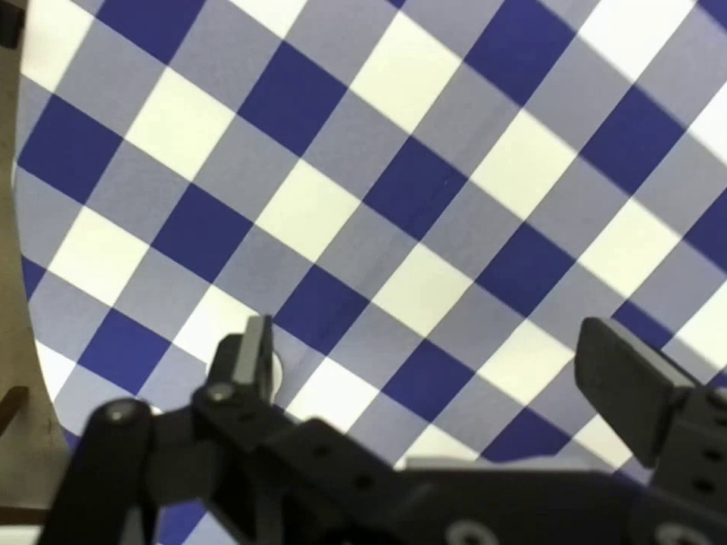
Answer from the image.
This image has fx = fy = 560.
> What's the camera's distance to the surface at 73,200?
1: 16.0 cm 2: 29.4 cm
2
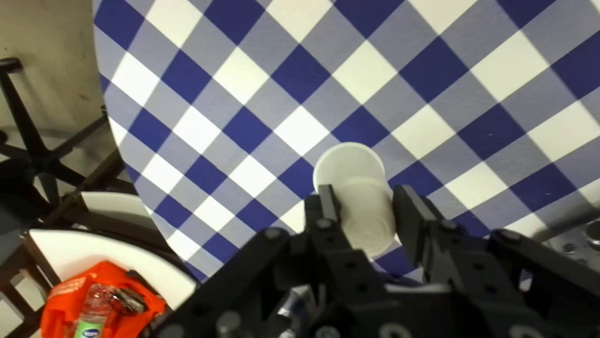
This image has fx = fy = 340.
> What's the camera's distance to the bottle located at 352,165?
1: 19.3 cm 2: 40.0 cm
1
